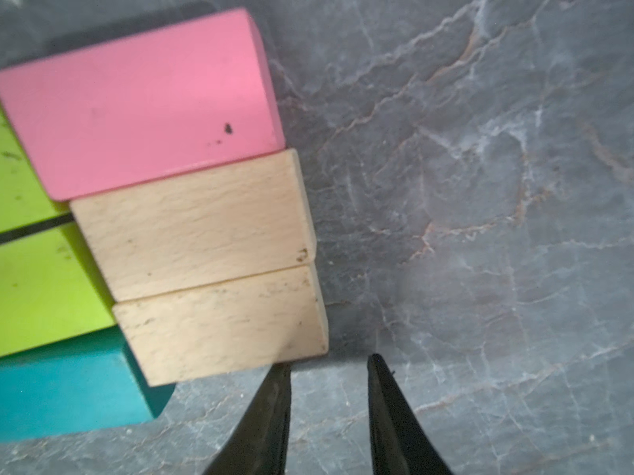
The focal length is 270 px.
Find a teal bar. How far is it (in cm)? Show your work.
Position in the image: (68, 386)
Opposite edges: (53, 343), (74, 432)
Apparent span = √((74 - 53)² + (432 - 343)²) = 91 px
Physical span ≈ 3.0 cm
Depth = focal length · physical span / apparent span = 270 · 3.0 / 91 = 8.9 cm
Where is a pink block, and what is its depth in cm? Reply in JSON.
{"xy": [155, 104], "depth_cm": 6.2}
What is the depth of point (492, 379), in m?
0.105
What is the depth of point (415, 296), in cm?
9.4
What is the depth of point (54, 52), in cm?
7.1
